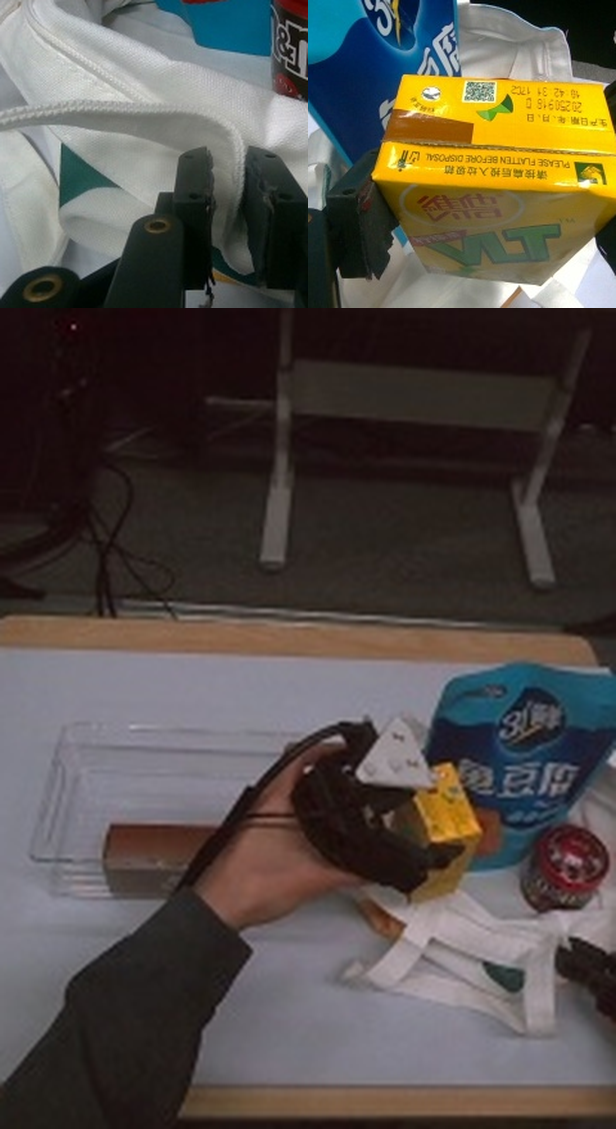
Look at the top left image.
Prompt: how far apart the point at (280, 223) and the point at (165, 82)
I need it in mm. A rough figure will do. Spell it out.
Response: Fifty-three millimetres.

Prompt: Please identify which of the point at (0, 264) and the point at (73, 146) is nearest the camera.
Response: The point at (73, 146).

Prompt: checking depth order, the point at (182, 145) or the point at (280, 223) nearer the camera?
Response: The point at (280, 223).

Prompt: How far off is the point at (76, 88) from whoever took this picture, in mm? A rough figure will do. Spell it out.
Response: One hundred four millimetres.

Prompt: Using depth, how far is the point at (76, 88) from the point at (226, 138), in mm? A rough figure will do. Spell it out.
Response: Forty-nine millimetres.

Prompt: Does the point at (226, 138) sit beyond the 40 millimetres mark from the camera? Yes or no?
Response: Yes.

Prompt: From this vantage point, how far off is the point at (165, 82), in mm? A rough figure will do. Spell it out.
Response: Ninety-nine millimetres.

